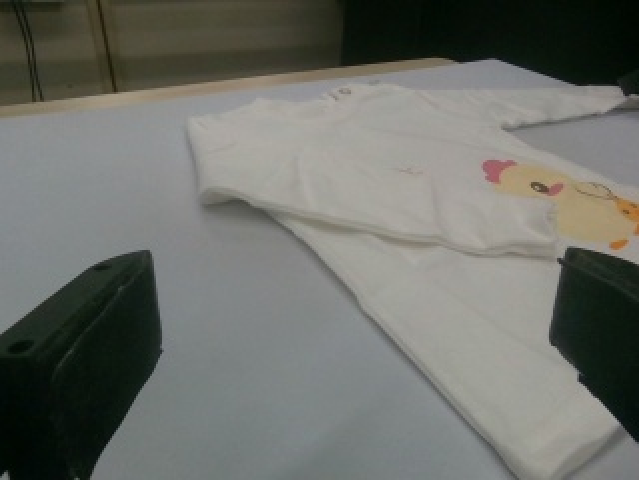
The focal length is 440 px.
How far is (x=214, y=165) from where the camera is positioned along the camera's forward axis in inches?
11.32

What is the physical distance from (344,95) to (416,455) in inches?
14.62

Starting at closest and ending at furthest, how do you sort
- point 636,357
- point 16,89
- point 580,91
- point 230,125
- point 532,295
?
point 636,357 < point 532,295 < point 230,125 < point 580,91 < point 16,89

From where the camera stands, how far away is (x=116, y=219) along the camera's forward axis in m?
0.254

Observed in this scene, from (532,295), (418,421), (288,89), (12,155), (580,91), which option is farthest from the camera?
(580,91)

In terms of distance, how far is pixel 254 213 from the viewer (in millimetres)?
270

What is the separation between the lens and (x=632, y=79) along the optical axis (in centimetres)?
51.0

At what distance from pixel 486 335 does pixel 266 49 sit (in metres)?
1.654

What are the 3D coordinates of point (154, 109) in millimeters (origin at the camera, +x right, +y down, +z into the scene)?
(-151, -120, 394)

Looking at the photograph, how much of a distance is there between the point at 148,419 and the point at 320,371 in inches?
2.68

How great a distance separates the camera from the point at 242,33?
5.095 ft

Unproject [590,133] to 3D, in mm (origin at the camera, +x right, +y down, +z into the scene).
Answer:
(278, -110, 447)

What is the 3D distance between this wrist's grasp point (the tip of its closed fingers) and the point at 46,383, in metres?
0.073

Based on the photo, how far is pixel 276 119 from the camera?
38.7cm

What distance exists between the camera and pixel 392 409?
0.169 m

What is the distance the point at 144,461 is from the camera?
14.4cm

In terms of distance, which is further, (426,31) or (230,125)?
(426,31)

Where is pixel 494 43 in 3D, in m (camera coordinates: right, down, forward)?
(0.408, -0.460, 1.015)

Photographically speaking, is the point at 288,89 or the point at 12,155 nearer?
the point at 12,155

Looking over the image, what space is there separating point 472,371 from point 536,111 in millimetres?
391

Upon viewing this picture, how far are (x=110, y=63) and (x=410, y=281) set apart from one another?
1.436 meters

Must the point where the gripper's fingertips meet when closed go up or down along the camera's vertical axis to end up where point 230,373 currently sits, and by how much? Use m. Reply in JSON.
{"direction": "down", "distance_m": 0.046}

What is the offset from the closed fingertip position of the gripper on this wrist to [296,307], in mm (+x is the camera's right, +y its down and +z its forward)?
(-19, 25, 95)

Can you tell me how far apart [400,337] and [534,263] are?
11.0 centimetres

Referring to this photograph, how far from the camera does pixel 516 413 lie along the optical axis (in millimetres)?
167

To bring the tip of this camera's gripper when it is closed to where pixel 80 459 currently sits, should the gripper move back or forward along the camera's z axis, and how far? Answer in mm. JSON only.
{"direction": "back", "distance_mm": 51}

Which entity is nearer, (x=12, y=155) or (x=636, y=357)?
(x=636, y=357)
